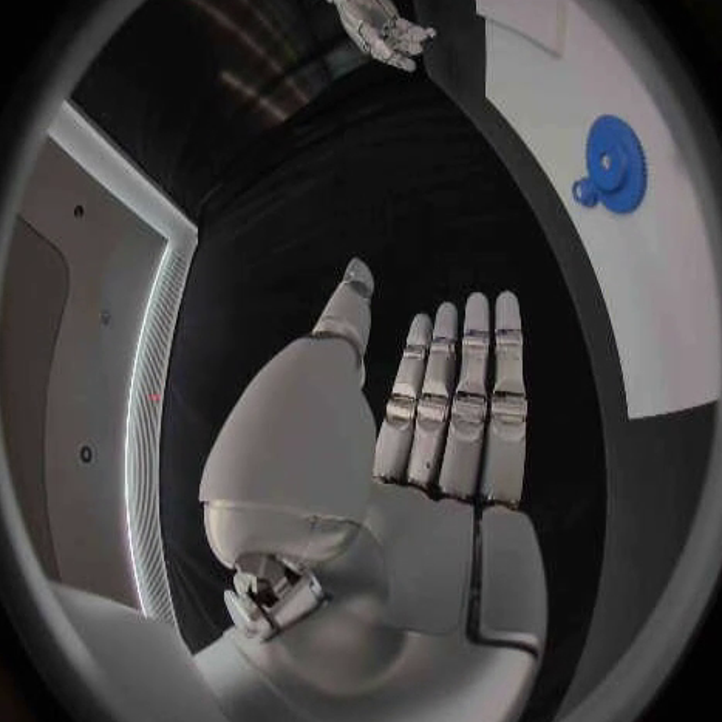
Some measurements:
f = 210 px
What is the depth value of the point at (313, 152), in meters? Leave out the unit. 0.979
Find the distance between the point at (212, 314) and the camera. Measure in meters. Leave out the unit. 1.054
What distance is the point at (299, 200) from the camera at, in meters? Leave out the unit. 0.946
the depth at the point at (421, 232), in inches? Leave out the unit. 28.2
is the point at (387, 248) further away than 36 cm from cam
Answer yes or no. Yes
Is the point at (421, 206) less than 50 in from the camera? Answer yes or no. Yes
